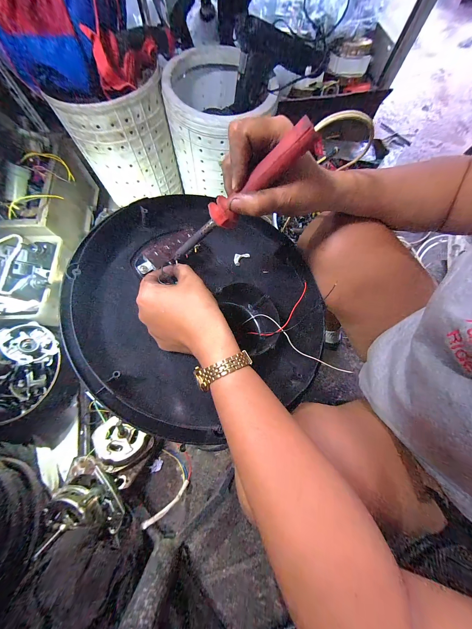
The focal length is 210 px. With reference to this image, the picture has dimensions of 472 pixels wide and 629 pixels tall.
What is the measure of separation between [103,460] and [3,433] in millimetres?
222

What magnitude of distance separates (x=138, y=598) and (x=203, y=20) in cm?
129.4

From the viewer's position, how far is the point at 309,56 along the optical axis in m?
0.499

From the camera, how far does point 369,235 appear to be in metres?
0.291

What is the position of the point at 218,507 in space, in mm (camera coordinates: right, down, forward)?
(-44, 490, 544)

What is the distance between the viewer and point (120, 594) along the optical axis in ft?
1.267

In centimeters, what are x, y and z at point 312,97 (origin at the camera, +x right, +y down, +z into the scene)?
(25.1, -71.1, 69.7)

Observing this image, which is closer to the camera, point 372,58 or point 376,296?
point 376,296

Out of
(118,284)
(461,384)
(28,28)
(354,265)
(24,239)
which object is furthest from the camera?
(24,239)

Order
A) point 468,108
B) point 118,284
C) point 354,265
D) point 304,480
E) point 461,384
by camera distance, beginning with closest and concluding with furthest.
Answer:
1. point 304,480
2. point 461,384
3. point 118,284
4. point 354,265
5. point 468,108

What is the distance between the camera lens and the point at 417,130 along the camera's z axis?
1.046 m

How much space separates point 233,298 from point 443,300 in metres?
0.242

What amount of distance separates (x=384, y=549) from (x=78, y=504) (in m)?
0.517

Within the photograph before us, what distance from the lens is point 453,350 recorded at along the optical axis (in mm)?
197

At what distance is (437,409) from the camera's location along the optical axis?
18.9 cm

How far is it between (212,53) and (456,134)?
1217mm

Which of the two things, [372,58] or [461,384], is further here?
[372,58]

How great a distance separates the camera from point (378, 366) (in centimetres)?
31.8

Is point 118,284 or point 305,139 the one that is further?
point 118,284

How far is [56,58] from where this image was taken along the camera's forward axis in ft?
1.294

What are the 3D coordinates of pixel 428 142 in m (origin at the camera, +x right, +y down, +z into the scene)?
(0.915, -0.824, 1.015)

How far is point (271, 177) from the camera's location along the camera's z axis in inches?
7.27

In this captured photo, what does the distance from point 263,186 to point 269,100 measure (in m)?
0.499
